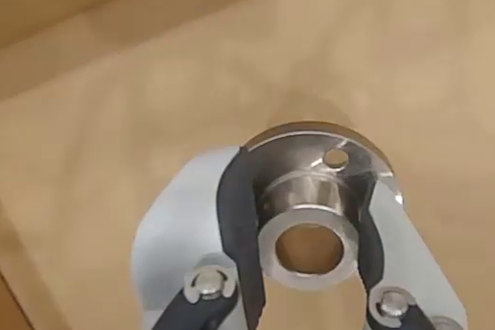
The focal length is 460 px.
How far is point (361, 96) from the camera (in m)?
0.163
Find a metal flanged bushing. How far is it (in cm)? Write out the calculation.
Position in the image: (310, 170)
Edges: (316, 123), (337, 283)
Apparent span = √((337 - 316)² + (283 - 123)²) = 161 px
Physical span ≈ 4.7 cm
Depth = focal length · physical span / apparent span = 460 · 4.7 / 161 = 13.4 cm
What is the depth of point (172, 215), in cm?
11.2
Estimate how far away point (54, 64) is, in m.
0.168
